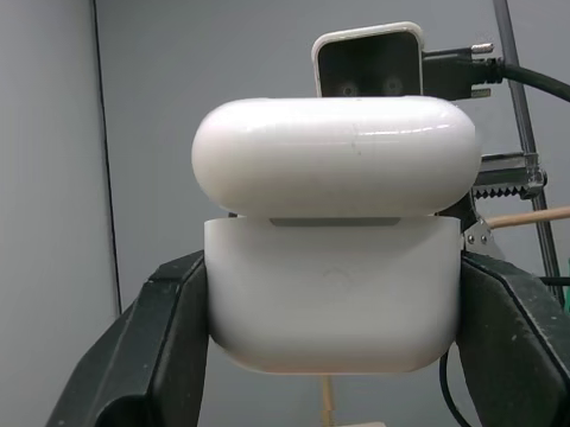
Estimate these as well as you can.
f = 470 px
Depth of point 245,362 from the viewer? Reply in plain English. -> The distance from the camera to point 245,362 comes out to 9.3 centimeters.
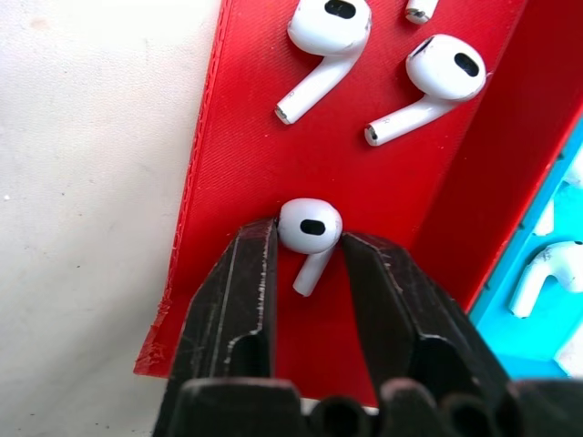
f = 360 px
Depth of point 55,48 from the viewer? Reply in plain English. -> The distance from the camera to point 55,48 comes out to 8.7 centimeters.
